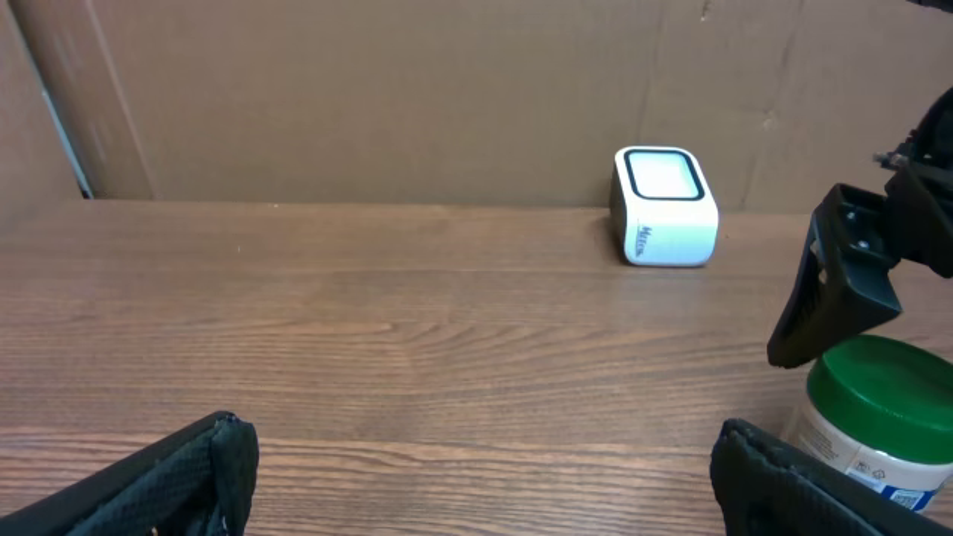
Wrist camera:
- To reach the ridged green plastic lid, which way would the white barcode scanner need to slide across the image, right or left?
- Right
- Estimate from the photo: is the jar within 17 inches of the gripper's fingertips in a straight line?
- Yes
- Compared to the jar, which way vertically is the white barcode scanner in the image, down or up?
- Up
- Okay, so there's the white barcode scanner. Is the ridged green plastic lid closer to the camera than that, or farther?
- Closer
- To drag the ridged green plastic lid across to the white barcode scanner, does it go up or down in the image?
- Up
